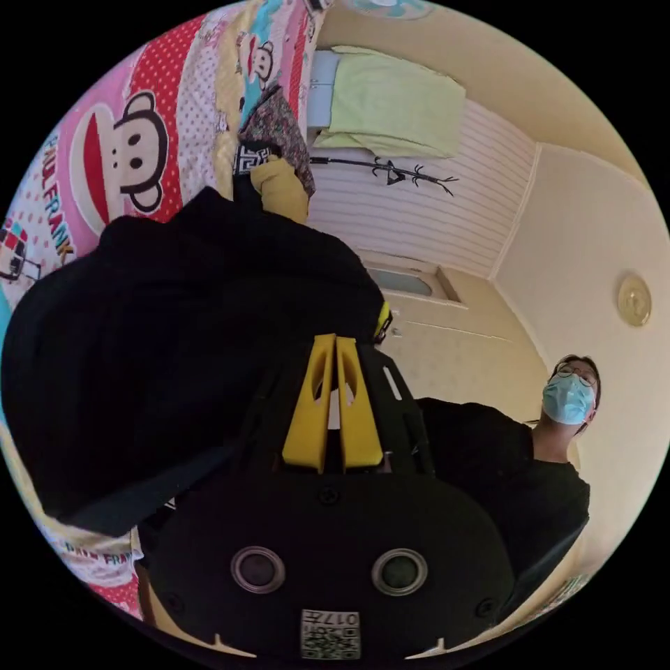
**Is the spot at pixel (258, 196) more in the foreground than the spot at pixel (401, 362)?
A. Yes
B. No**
A. Yes

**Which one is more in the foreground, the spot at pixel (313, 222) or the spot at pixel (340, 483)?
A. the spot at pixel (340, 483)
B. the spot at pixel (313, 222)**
A. the spot at pixel (340, 483)

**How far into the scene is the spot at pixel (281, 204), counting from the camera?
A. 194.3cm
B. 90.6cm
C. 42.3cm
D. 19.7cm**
C. 42.3cm

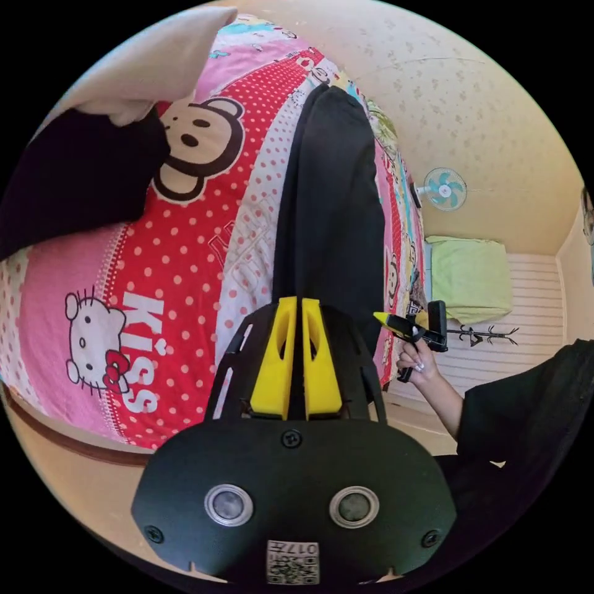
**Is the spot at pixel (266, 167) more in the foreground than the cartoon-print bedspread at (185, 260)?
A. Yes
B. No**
B. No

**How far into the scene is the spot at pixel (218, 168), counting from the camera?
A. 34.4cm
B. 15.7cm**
B. 15.7cm

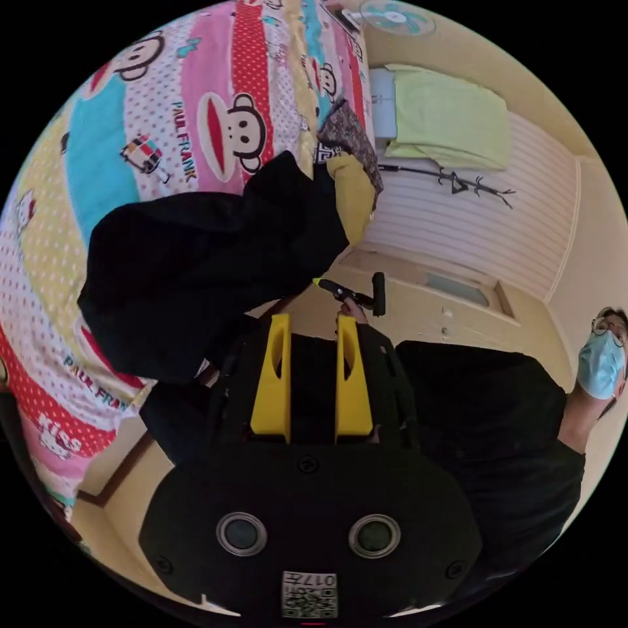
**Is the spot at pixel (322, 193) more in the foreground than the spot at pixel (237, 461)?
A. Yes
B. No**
B. No

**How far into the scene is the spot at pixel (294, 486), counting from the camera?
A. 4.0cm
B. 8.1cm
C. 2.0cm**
A. 4.0cm

